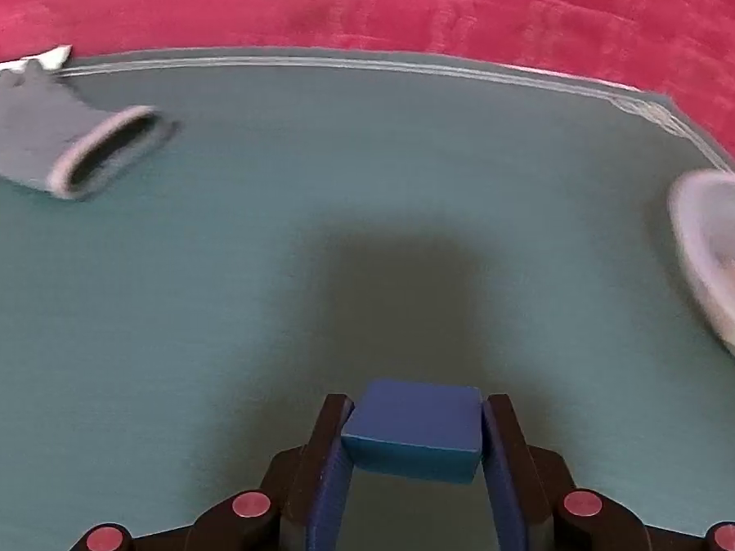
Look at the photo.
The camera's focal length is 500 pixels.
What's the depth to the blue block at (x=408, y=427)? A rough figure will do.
It's roughly 4 inches from the lens.

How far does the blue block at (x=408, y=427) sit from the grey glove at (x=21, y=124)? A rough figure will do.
About 12 inches.

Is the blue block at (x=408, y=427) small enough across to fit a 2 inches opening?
yes

